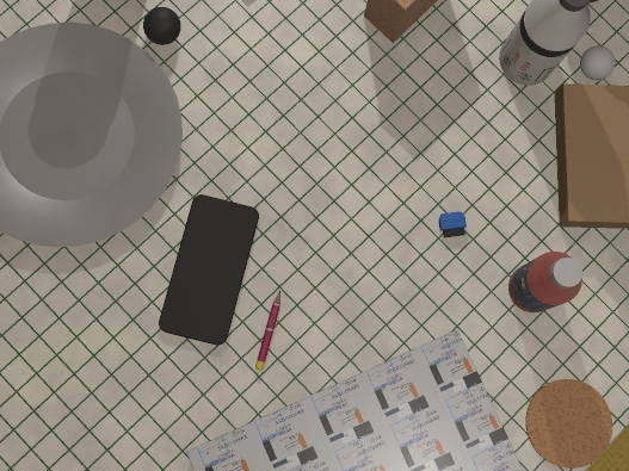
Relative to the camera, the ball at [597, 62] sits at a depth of 1114 mm.
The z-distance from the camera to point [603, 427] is 1072 mm.
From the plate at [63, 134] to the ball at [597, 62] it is 615 mm.
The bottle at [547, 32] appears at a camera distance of 1010 mm.
